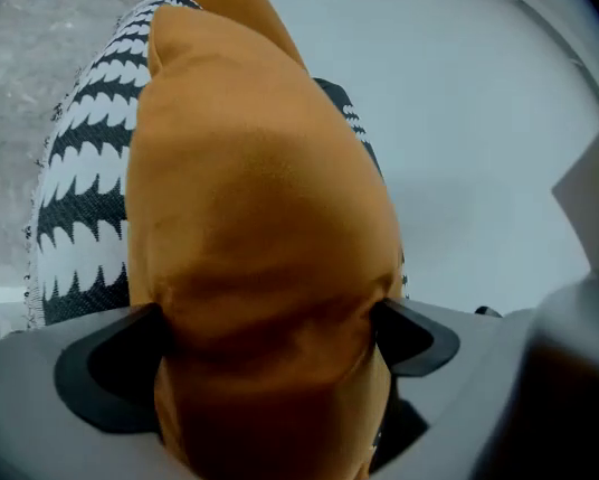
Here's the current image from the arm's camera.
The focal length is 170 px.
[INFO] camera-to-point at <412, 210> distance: 0.538 m
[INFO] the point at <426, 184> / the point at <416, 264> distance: 0.282 m
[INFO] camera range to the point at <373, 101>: 0.542 m
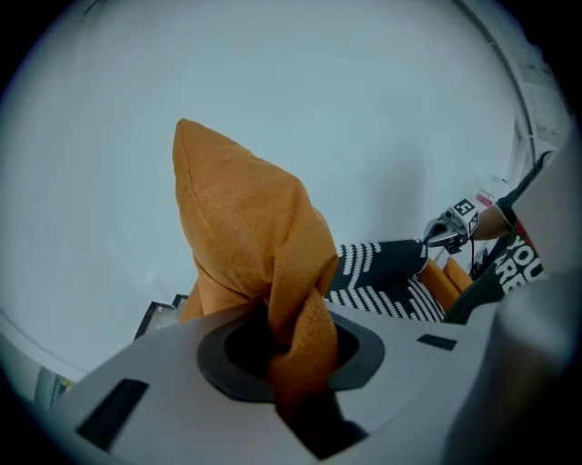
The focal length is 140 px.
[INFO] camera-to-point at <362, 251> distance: 0.762 m
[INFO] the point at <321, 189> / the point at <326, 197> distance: 0.047 m
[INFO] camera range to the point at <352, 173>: 0.552 m
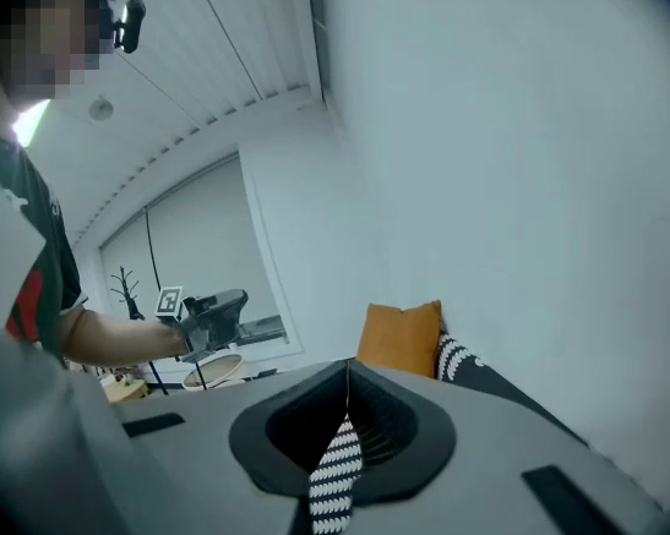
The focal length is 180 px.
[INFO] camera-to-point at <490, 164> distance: 0.262 m
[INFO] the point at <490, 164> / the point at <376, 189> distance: 0.851 m
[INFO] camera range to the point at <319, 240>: 1.614 m
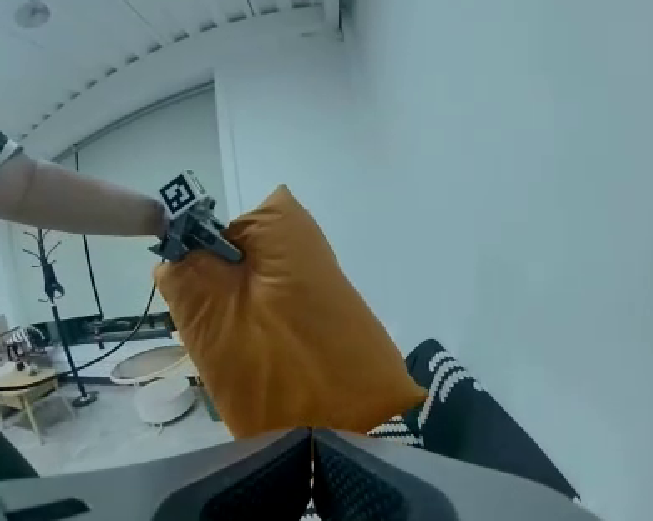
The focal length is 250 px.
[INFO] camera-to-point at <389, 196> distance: 1.330 m
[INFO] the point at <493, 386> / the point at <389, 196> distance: 1.044 m
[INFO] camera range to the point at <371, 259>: 1.721 m
